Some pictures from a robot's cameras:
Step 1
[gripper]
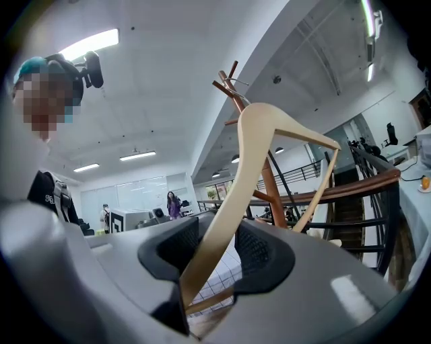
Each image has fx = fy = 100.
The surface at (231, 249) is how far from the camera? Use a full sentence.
The estimated depth of the surface at (231, 249) from the camera is 0.6 meters.
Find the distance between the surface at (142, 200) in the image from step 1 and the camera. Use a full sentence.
The surface at (142, 200) in the image from step 1 is at a depth of 3.5 meters.
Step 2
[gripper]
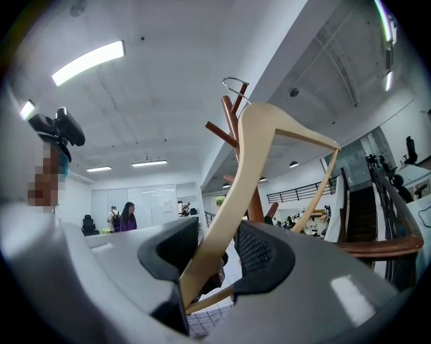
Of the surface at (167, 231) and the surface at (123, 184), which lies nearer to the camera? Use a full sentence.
Of the surface at (167, 231) and the surface at (123, 184), nearest the camera position is the surface at (167, 231).
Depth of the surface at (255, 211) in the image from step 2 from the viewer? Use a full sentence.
The surface at (255, 211) in the image from step 2 has a depth from the camera of 0.2 meters.
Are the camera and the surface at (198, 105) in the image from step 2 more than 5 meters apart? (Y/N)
N
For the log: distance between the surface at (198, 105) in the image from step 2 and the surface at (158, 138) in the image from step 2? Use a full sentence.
A string stretched from the surface at (198, 105) in the image from step 2 to the surface at (158, 138) in the image from step 2 would measure 1.9 meters.
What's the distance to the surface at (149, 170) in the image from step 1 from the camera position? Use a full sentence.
The camera sees the surface at (149, 170) in the image from step 1 at a depth of 4.0 meters.
